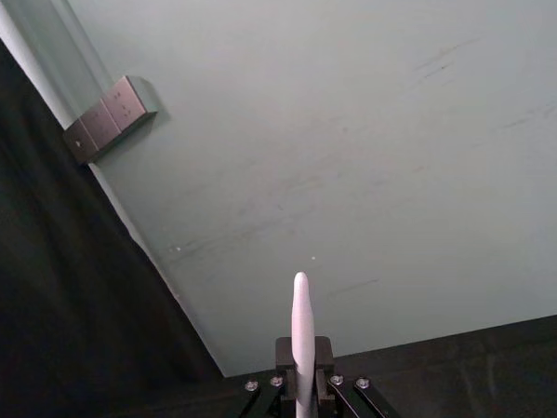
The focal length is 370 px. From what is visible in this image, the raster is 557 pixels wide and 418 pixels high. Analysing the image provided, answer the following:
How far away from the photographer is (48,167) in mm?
890

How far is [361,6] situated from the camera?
2.022 ft

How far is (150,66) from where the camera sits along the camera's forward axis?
2.607 ft

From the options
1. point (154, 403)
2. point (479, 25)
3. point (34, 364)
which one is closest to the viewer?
point (479, 25)

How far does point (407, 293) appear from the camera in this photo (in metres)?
0.749

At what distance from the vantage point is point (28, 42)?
0.888 meters

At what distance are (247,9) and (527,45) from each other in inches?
18.55

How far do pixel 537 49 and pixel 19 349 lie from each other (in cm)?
113.1

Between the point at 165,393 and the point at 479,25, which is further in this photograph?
the point at 165,393

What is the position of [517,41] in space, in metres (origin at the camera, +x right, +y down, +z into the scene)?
(0.366, -0.256, 0.558)

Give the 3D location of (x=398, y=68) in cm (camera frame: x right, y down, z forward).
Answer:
(20.6, -24.1, 62.7)

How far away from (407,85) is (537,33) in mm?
192

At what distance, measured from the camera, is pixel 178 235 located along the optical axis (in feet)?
3.034

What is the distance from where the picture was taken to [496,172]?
623mm

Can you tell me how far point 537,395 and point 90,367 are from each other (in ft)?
2.978

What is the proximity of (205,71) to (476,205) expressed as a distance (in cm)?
58.3

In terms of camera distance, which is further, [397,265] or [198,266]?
[198,266]

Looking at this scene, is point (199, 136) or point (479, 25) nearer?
point (479, 25)

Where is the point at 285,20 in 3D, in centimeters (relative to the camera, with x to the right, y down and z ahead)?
(1.2, -34.4, 66.6)

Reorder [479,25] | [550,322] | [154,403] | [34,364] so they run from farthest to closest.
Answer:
[34,364]
[154,403]
[479,25]
[550,322]

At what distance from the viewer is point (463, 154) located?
24.91 inches

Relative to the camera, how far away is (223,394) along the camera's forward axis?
20.63 inches

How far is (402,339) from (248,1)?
2.453ft
